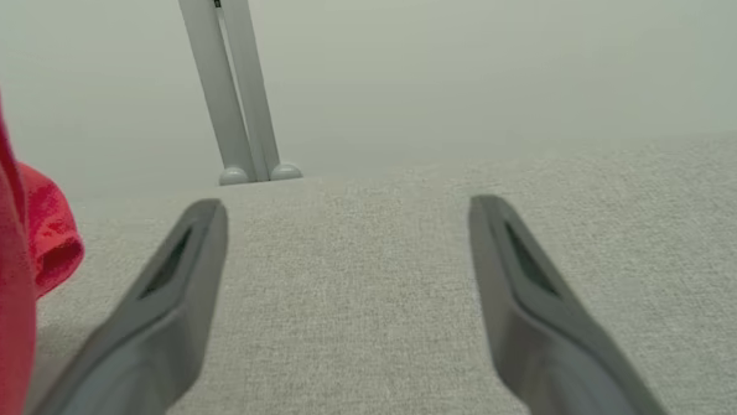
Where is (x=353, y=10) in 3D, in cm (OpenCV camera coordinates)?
(-1.6, -22.0, 66.9)

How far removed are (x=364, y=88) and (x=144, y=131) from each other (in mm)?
287

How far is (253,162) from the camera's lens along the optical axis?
0.775 m

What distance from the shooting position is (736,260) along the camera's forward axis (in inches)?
12.73

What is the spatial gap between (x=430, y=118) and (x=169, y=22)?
12.93 inches

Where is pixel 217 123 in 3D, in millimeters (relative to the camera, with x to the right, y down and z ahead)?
(-189, -105, 749)

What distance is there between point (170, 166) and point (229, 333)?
52.2 centimetres

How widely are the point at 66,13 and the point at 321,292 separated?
0.550m

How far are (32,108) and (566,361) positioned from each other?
2.655ft

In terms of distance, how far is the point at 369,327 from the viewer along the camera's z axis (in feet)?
0.993

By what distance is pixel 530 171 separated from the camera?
433 mm

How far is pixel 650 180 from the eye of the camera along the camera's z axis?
0.403 meters

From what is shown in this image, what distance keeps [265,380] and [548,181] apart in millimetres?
236

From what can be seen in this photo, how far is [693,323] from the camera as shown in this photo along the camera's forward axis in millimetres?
288

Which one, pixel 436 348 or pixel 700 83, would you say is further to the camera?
pixel 700 83

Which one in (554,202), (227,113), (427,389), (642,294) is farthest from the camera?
(227,113)

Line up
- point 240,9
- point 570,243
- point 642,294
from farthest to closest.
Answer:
point 240,9, point 570,243, point 642,294

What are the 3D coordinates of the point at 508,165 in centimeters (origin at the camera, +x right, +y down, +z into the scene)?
(10.0, -3.0, 44.4)

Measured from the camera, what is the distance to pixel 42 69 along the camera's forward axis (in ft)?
2.330

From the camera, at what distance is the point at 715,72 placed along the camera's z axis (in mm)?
705

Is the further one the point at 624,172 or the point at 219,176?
the point at 219,176

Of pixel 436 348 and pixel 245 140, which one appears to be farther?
pixel 245 140

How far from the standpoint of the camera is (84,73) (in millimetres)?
714
